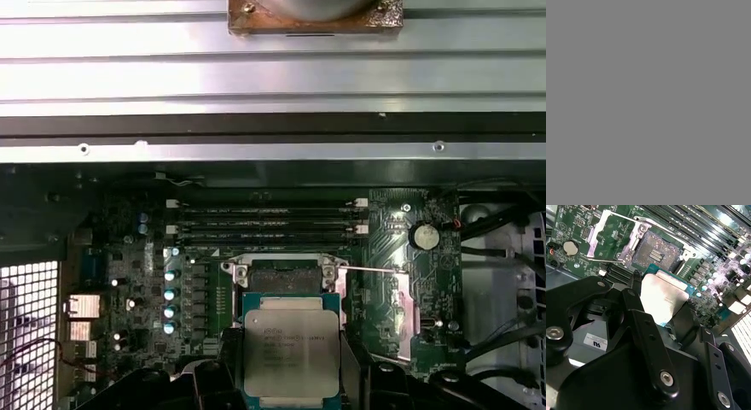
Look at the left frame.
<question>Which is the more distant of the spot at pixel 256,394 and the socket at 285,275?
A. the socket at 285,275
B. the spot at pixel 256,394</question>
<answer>A. the socket at 285,275</answer>
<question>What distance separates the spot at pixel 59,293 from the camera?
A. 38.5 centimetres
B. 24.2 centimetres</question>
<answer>B. 24.2 centimetres</answer>
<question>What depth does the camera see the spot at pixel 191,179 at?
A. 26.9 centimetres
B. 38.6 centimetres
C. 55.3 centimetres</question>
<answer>A. 26.9 centimetres</answer>
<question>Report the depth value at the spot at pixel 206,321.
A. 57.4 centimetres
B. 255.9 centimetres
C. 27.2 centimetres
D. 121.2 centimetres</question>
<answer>C. 27.2 centimetres</answer>
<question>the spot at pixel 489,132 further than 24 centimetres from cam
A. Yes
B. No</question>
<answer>B. No</answer>
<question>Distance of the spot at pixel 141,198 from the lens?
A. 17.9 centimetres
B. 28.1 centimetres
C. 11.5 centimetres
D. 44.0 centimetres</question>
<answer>B. 28.1 centimetres</answer>
